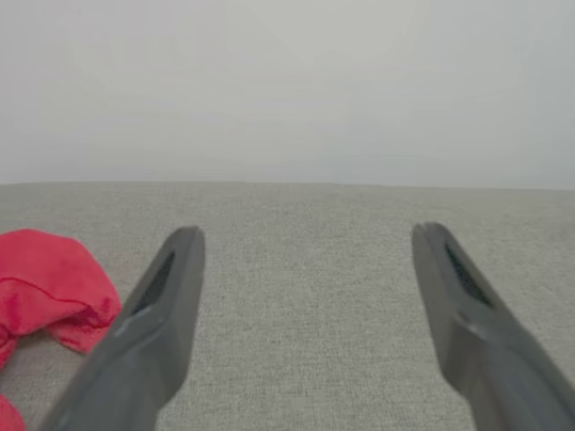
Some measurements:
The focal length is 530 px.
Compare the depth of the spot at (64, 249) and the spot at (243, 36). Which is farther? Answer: The spot at (243, 36), by depth.
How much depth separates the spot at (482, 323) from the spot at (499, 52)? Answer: About 51.7 cm.
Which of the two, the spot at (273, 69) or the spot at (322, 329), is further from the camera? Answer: That would be the spot at (273, 69).
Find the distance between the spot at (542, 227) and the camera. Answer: Somewhere near 40.6 cm.
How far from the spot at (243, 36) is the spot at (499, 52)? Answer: ~29.9 cm
